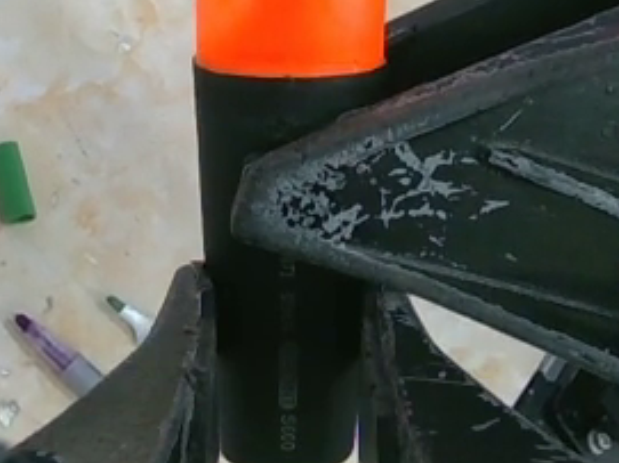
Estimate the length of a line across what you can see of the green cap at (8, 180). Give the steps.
Real size: about 3.1 cm
Edge pixels: (1, 145), (18, 223)
Apparent size = sqrt((18 - 1)^2 + (223 - 145)^2) = 80 px
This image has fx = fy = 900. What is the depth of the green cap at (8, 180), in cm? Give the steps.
Distance = focal length * real size / apparent size = 900 * 3.1 / 80 = 34.9 cm
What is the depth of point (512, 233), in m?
0.129
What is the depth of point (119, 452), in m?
0.078
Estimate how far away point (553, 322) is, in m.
0.132
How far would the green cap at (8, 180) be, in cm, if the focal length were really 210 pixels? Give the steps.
Distance = focal length * real size / apparent size = 210 * 3.1 / 80 = 8.1 cm
